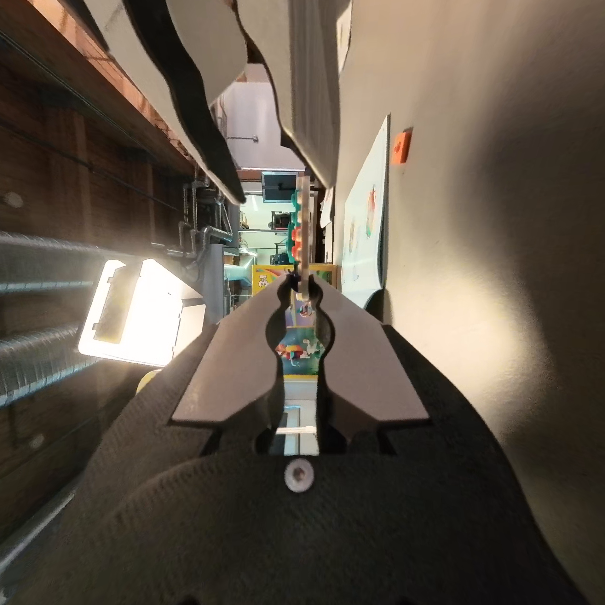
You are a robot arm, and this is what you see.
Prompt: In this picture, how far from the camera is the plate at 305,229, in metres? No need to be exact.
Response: Its depth is about 0.11 m.

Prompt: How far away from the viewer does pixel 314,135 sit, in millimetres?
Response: Close to 81 mm.

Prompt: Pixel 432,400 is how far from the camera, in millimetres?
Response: Its depth is about 69 mm.

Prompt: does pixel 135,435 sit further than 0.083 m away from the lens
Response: No.

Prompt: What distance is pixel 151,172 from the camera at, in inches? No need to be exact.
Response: Maybe 155 in.

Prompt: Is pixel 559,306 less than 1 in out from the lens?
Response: No.

